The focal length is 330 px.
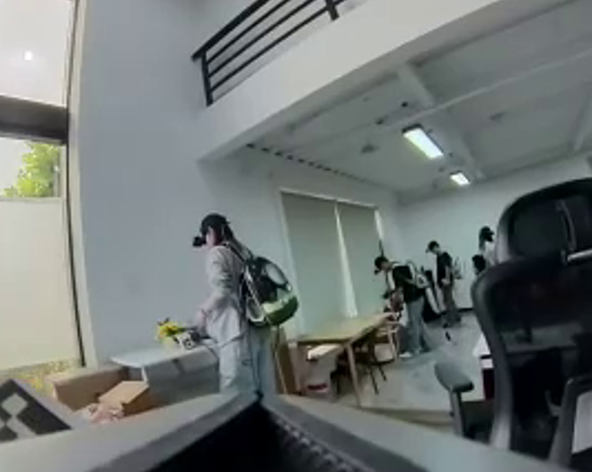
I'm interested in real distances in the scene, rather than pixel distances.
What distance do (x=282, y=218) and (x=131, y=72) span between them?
7.126 feet

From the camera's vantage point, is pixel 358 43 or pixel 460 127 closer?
pixel 358 43

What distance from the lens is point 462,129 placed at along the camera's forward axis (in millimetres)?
3813

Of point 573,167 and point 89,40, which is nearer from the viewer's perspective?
point 89,40

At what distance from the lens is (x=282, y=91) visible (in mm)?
2496

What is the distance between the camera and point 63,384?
61.22 inches

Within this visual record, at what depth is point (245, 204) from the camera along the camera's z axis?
3388mm

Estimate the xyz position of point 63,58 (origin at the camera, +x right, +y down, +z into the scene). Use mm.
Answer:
(-2086, -1626, 2422)

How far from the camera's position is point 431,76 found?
2634mm

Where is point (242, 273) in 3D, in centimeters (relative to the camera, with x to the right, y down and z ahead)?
(-30.6, 21.8, 190.1)

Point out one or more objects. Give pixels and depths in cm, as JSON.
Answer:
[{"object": "high-backed chair", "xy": [573, 315], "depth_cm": 67.5}]

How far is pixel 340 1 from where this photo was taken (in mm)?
2291

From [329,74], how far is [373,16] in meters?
0.497

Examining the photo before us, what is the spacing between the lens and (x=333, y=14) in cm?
232.7

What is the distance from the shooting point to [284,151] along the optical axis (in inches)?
150.41

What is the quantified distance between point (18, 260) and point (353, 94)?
299.2 cm

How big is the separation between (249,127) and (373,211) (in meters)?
3.366

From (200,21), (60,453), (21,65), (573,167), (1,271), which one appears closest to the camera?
(60,453)
